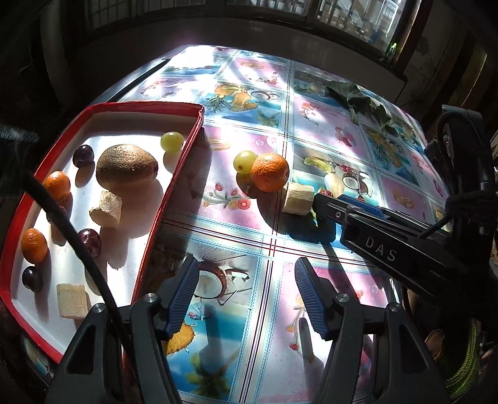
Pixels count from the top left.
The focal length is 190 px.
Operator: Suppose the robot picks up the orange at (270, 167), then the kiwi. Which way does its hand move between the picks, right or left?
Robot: left
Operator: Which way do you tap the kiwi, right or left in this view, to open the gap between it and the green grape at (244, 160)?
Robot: left
